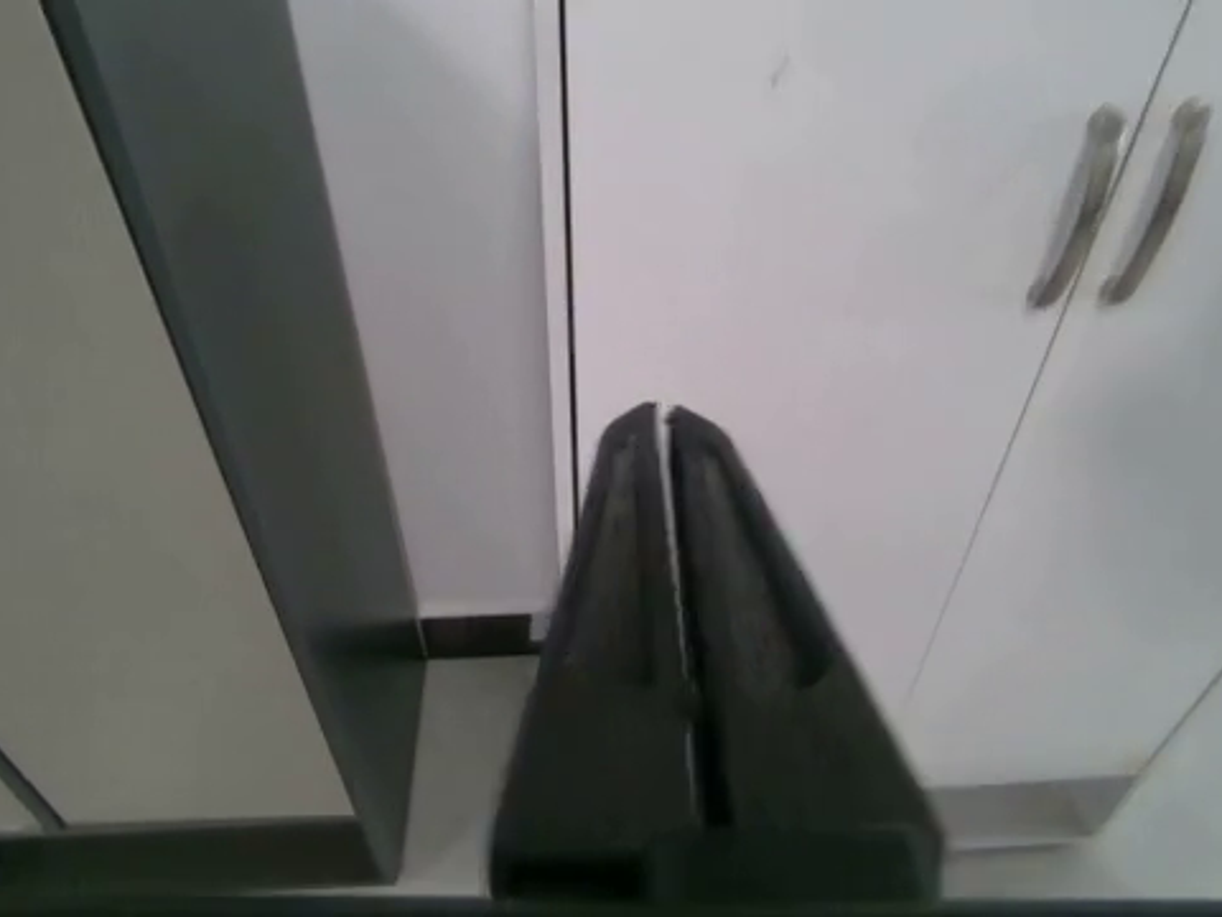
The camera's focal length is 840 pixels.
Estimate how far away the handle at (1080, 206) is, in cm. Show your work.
True size ≈ 8.0 cm
Edges: (1047, 304), (1115, 107)
Size in the image = √((1115 - 1047)² + (304 - 107)²) = 208 px
Depth = focal length × true size / size in the image = 840 × 8.0 / 208 = 32.3 cm
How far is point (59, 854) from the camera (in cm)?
73.8
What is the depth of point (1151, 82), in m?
0.307
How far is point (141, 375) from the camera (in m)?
0.370
